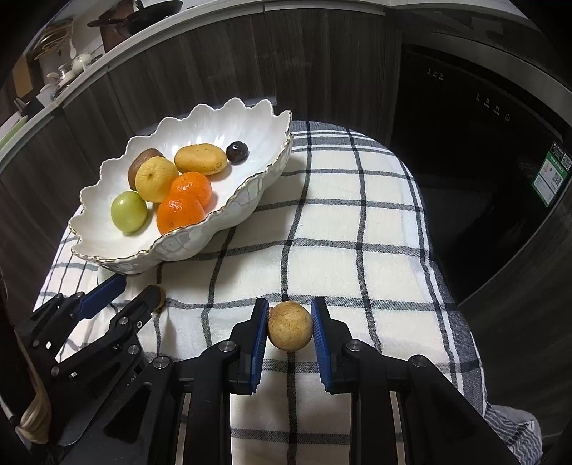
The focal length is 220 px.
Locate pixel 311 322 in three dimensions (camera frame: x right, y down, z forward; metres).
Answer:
(0.011, 0.039, 0.107)

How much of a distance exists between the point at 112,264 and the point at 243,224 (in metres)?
0.13

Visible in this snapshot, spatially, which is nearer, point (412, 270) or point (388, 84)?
point (412, 270)

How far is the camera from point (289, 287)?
0.562 feet

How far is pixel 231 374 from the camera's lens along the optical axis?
6.6 cm

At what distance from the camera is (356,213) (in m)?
0.21

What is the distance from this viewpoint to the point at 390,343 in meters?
0.13

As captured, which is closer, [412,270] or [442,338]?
[442,338]

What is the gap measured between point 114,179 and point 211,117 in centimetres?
17.5

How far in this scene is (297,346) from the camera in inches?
4.07

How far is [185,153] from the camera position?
0.23m

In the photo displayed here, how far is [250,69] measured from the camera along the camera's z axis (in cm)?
51.8

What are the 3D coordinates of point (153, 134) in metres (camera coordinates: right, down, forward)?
(-0.221, -0.182, 0.274)

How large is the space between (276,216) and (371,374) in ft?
0.58

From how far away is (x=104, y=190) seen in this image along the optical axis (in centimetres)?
22.3

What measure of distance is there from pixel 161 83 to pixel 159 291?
2.526 feet

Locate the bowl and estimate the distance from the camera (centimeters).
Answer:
(250,135), 26.5 centimeters

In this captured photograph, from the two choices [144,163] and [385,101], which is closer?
[144,163]
